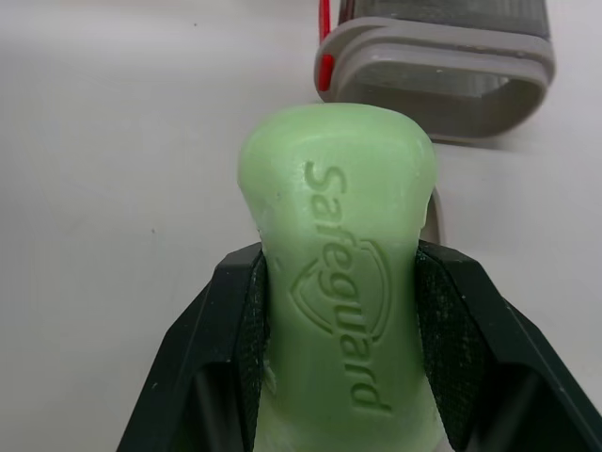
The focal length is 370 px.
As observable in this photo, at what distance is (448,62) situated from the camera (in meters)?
0.121

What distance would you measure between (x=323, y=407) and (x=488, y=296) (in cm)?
4.2

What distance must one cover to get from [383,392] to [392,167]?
50mm

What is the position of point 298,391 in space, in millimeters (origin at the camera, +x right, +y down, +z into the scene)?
(-1, 36, 81)

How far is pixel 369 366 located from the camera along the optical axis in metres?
0.080

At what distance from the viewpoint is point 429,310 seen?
0.078 m

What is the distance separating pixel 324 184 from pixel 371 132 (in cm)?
1.7

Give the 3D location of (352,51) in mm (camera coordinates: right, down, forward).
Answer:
(17, -60, 125)

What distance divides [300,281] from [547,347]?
0.047 metres

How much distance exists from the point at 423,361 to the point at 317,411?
26 millimetres

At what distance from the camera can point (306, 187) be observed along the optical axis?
82 millimetres

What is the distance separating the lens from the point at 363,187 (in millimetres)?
82

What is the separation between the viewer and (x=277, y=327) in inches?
3.26

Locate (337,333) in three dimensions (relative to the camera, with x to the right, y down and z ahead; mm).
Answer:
(7, 23, 80)

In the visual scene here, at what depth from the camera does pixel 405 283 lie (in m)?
0.083

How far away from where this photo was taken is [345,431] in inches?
3.16

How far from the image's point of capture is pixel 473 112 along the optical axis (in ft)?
0.501
